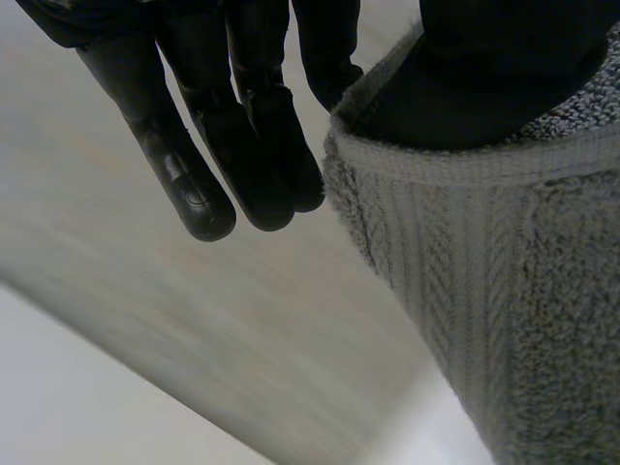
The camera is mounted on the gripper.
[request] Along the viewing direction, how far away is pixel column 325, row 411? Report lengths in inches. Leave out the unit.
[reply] 22.8
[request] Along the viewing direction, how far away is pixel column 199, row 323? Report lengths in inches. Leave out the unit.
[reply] 21.7
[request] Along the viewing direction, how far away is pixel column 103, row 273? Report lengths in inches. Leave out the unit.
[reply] 20.9
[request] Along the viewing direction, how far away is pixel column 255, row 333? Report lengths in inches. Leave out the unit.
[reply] 22.0
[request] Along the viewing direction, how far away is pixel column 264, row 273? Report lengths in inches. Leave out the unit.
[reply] 21.8
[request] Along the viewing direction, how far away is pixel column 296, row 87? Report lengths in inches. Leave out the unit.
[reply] 21.1
